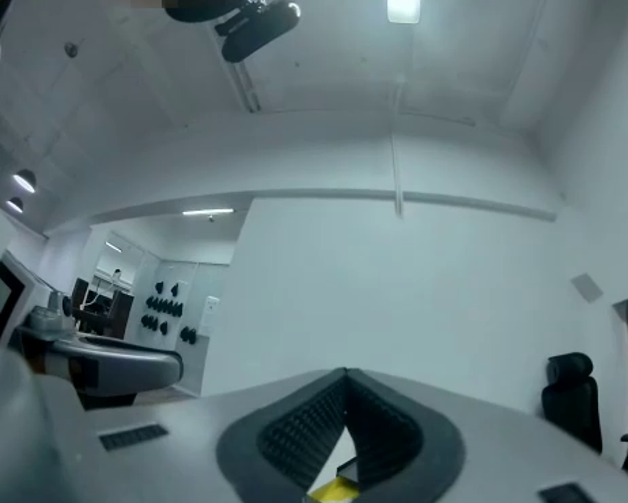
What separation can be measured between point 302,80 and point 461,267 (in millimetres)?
2179

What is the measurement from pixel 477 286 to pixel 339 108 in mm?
1972

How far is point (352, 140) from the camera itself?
4.989 feet

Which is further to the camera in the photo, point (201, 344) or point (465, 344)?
point (201, 344)

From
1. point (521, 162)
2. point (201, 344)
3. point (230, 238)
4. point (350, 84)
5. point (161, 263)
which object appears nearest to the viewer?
point (521, 162)

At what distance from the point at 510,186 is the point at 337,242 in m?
1.325

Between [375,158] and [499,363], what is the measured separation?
1.502 metres

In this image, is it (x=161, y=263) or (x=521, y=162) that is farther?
(x=161, y=263)

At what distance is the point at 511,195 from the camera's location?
3.284ft

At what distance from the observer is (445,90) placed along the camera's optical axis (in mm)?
1369

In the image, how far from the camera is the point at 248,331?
1044 millimetres

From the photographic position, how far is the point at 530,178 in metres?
1.021

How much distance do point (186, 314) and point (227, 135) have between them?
2.860 meters

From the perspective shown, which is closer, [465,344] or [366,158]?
[465,344]

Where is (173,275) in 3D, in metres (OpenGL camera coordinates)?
(-2.749, -0.418, -3.703)

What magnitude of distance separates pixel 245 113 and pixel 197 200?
1.259 metres

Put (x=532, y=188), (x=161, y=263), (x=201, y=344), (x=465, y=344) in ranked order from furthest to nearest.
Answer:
(x=161, y=263)
(x=201, y=344)
(x=532, y=188)
(x=465, y=344)

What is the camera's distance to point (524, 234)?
91.2 cm

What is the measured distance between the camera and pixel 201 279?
3488mm

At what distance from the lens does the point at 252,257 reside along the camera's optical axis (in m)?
1.250

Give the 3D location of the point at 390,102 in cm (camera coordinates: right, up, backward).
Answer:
(64.6, 138.8, -157.8)

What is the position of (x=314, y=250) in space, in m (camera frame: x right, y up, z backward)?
(0.003, 0.004, -1.174)

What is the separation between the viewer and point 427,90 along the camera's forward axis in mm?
1426
